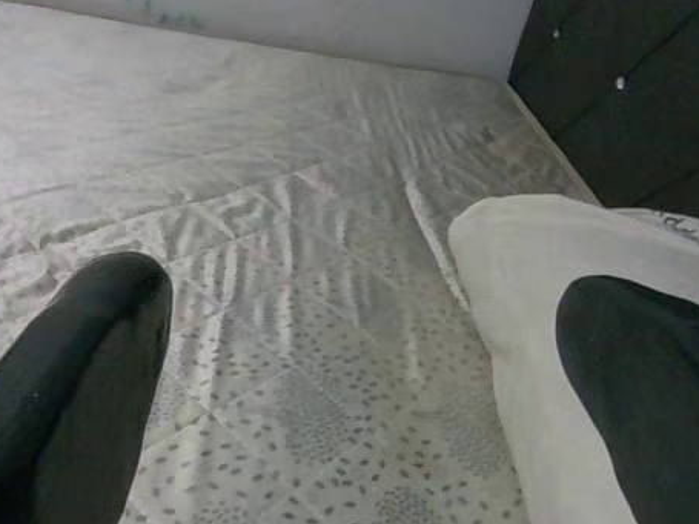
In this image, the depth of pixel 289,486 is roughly 51 cm.
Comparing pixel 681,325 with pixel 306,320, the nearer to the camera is pixel 681,325.
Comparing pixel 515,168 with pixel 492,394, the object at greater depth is pixel 515,168.
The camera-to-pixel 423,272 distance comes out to 79 cm.
